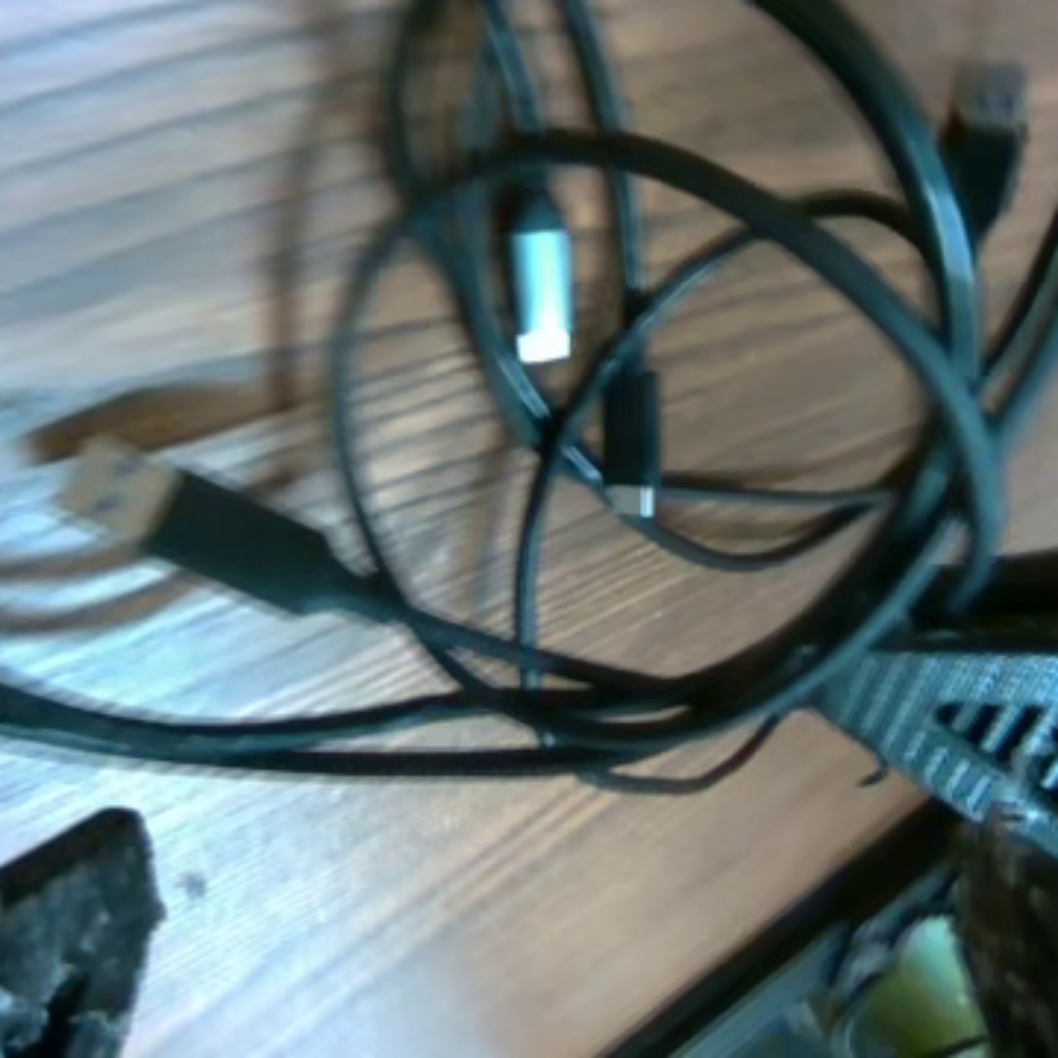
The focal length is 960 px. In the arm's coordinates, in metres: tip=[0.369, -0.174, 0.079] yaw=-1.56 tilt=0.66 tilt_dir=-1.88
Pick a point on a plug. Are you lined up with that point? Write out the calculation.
Plug: at (160, 509)
Where the gripper would land if it went straight down: (258, 494)
Gap right in the image ≈ -0.014 m
Gap up in the image ≈ 0.001 m
Image right, in the arm's axes = (cos(yaw), sin(yaw)) = (cos(-1.56), sin(-1.56)) = (0.011, -1.000)
Image up, in the arm's axes = (-sin(yaw), cos(yaw)) = (1.000, 0.011)
Move = gap right · image right + gap up · image up = -0.014 · (0.011, -1.000) + 0.001 · (1.000, 0.011) = (0.001, 0.014) m
Target = tip + move = (0.369, -0.174) + (0.001, 0.014) = (0.370, -0.160) m
Length of the move = √(0.001² + 0.014²) = 0.014 m
Lined up (within 0.02 m)? 0.014 < 0.02, so yes
